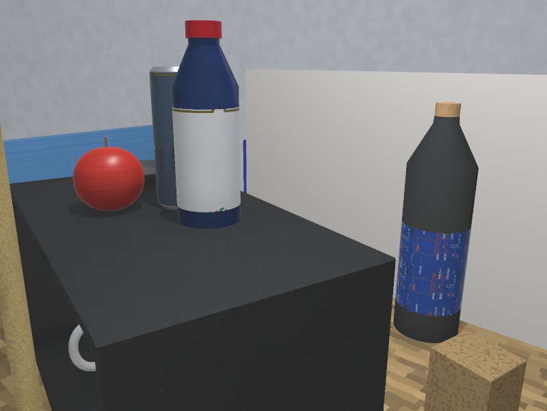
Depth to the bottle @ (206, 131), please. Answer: Somewhere near 401 millimetres.
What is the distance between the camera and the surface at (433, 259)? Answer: Depth: 623 millimetres.
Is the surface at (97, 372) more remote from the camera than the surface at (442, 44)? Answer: No
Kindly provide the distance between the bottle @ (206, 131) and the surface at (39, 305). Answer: ~374 millimetres
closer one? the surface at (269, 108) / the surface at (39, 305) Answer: The nearer one is the surface at (39, 305).
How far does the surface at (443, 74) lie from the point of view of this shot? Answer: Its depth is about 883 millimetres.
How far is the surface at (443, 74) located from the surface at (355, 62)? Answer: 1922 millimetres or so.
